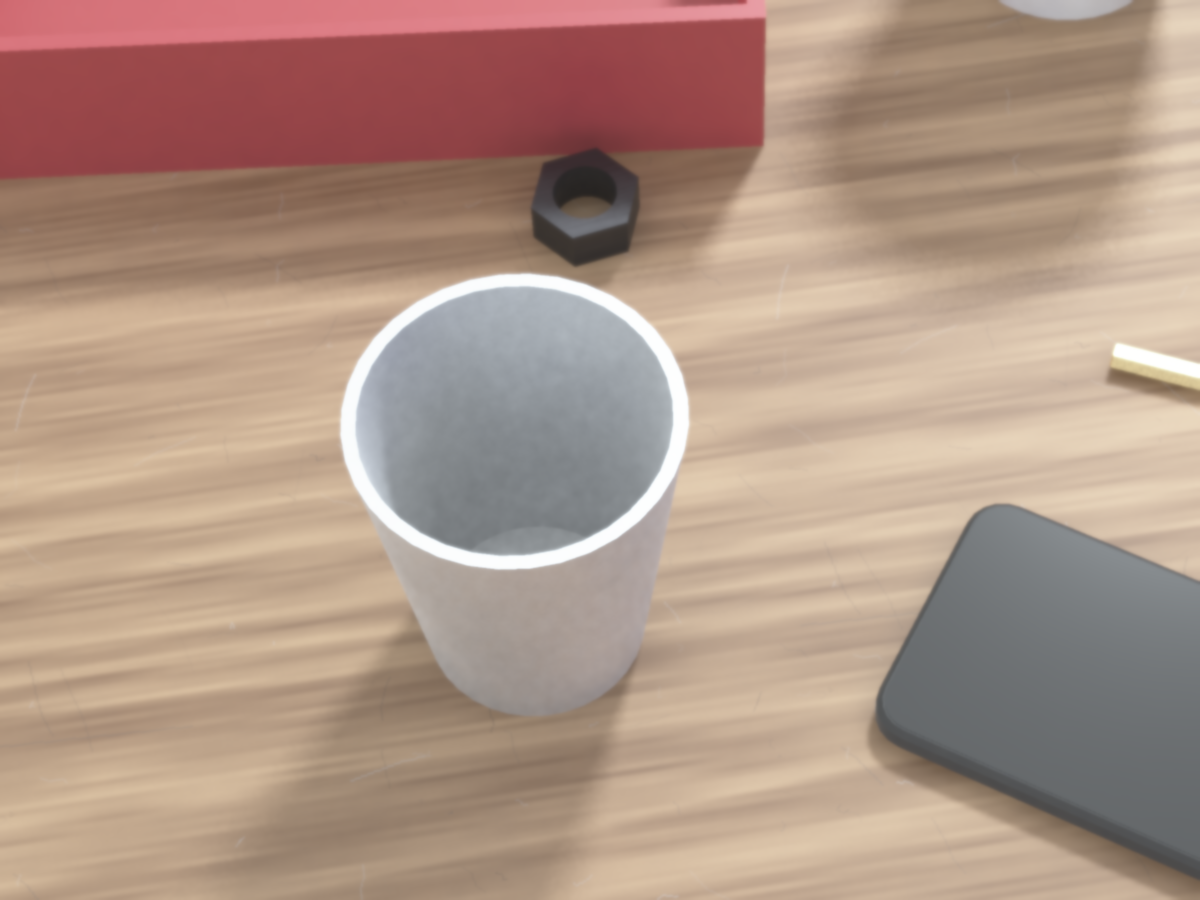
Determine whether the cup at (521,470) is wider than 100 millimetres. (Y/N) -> N
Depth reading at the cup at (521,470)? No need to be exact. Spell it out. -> seven hundred fifty millimetres
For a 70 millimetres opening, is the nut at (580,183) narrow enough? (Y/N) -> Y
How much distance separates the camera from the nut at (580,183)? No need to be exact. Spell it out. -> eight hundred nineteen millimetres
